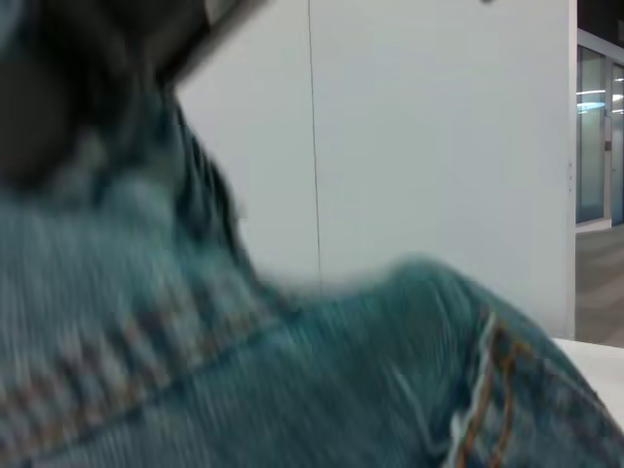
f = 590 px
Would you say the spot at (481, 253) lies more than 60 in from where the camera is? No
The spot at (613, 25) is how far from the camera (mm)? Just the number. 4469
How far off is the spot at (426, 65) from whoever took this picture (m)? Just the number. 0.815
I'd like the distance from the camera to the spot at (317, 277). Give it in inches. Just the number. 38.1
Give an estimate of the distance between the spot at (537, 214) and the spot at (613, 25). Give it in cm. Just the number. 451.5
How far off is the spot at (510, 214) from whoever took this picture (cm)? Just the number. 75.9
